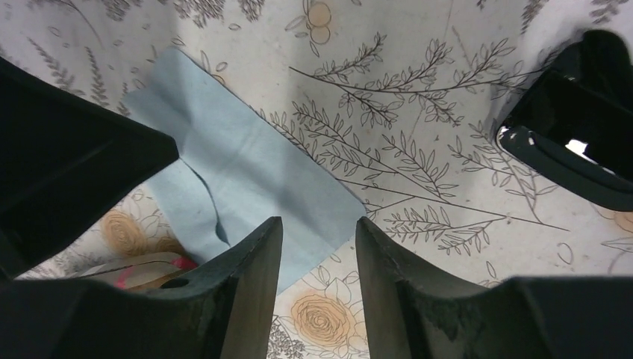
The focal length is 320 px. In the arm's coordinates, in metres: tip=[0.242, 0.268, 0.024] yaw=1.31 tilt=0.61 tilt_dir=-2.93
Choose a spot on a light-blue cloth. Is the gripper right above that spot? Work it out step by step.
Light-blue cloth: pixel (242, 179)
Where the gripper would land: (329, 207)
Error right in the picture ≈ -0.047 m
Error up in the picture ≈ 0.011 m
Picture right, in the arm's axes = (cos(yaw), sin(yaw)) = (cos(1.31), sin(1.31)) = (0.258, 0.966)
Picture up, in the arm's axes = (-sin(yaw), cos(yaw)) = (-0.966, 0.258)
Move = error right · picture right + error up · picture up = -0.047 · (0.258, 0.966) + 0.011 · (-0.966, 0.258) = (-0.023, -0.043) m
Goal = tip + move = (0.242, 0.268) + (-0.023, -0.043) = (0.219, 0.225) m
Length of the move = √((-0.023)² + (-0.043)²) = 0.049 m
Lined up (within 0.02 m)? 0.049 ≥ 0.02, so no
